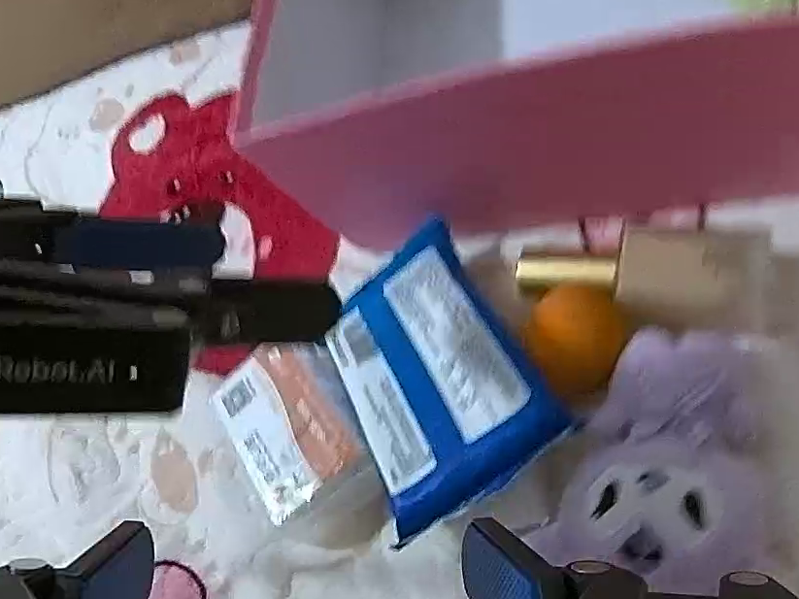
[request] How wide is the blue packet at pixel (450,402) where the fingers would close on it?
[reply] Somewhere near 7.1 centimeters.
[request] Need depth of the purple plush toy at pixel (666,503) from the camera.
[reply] Estimated at 21.0 centimeters.
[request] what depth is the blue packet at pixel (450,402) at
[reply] Around 27.7 centimeters.
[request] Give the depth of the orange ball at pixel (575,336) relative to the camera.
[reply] Approximately 26.2 centimeters.
